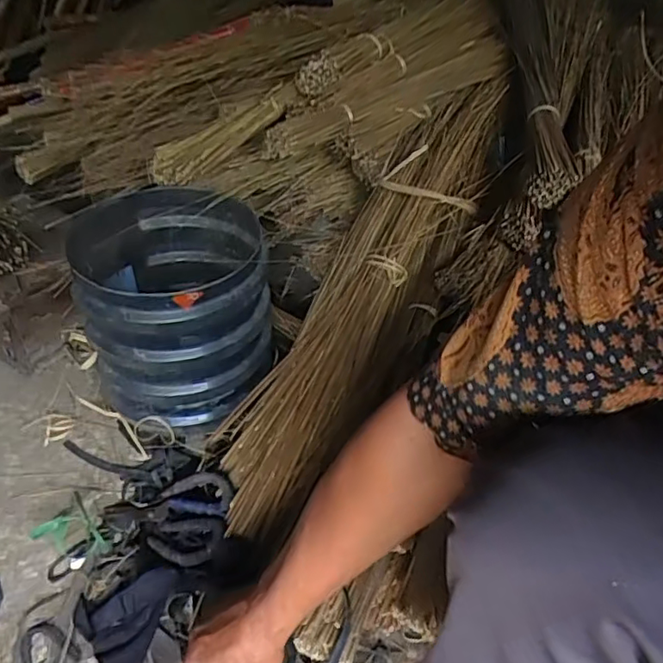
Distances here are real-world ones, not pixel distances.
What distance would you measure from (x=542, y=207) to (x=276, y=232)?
0.392 m

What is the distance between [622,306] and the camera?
10.58 inches

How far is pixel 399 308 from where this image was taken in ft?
2.763

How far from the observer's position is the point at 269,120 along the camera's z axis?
0.978 metres

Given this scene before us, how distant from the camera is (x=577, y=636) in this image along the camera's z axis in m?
0.257

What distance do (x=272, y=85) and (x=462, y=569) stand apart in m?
0.915

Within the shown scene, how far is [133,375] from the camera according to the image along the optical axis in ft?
2.467

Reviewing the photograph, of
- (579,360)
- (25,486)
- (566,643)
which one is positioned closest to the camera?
(566,643)

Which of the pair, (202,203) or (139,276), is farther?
(139,276)

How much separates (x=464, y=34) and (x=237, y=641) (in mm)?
1111

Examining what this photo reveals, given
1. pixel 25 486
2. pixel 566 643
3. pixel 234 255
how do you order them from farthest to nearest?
pixel 234 255
pixel 25 486
pixel 566 643

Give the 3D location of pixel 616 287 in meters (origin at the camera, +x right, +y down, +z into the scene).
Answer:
(0.132, -0.021, 0.267)

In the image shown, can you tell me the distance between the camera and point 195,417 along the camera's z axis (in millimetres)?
811

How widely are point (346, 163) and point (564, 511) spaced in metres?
0.795

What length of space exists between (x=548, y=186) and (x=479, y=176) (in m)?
0.158

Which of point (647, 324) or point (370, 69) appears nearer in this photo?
point (647, 324)

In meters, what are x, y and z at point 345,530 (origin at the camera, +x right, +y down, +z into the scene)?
(0.011, 0.156, 0.451)

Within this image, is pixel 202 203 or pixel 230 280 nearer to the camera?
pixel 230 280

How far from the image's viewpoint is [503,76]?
40.65 inches

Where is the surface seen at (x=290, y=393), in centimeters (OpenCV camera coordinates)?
(-5.6, 8.4, 78.5)

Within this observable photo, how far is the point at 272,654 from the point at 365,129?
752 millimetres

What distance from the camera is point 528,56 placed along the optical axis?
101.4 centimetres

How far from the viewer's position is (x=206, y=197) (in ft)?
2.740
